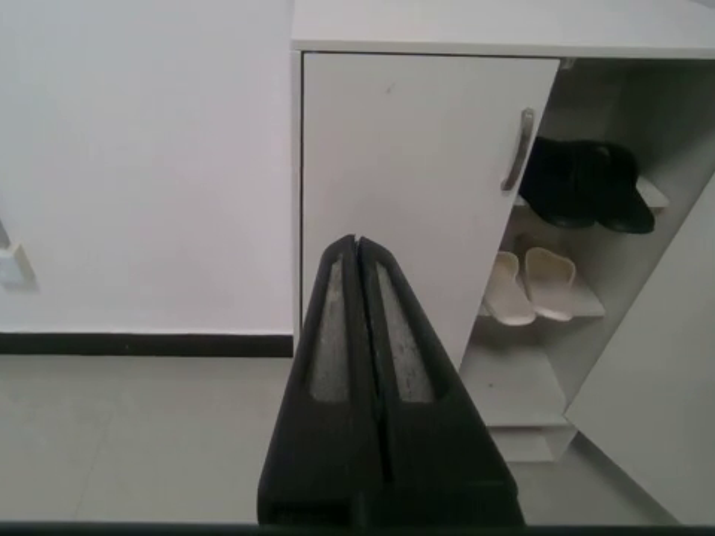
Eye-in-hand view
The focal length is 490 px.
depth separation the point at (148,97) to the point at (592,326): 11.8 centimeters
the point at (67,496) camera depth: 85.0 centimeters
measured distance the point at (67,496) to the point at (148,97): 72.7 centimeters
